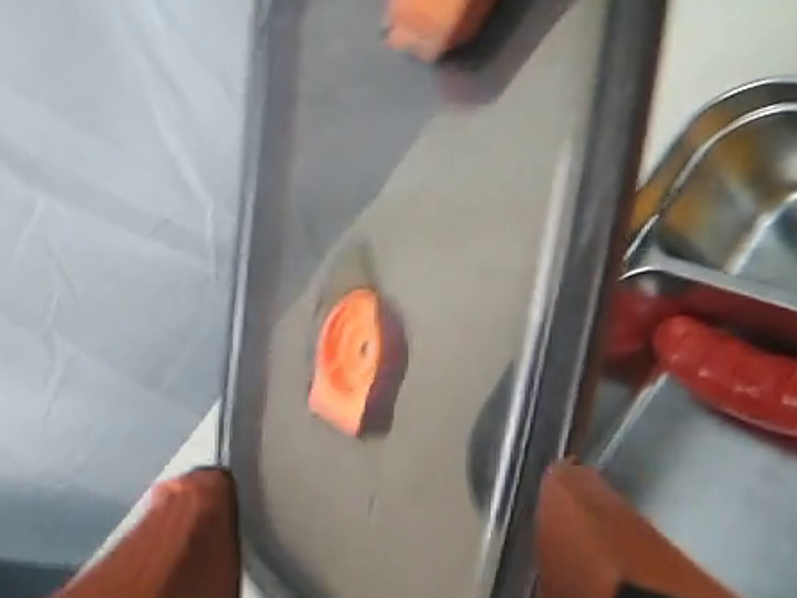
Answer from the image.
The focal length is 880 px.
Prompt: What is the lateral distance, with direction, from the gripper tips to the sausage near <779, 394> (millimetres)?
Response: 142 right

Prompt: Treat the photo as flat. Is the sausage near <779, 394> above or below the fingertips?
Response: above

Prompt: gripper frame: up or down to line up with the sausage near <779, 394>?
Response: down

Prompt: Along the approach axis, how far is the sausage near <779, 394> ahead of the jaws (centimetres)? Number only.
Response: 18

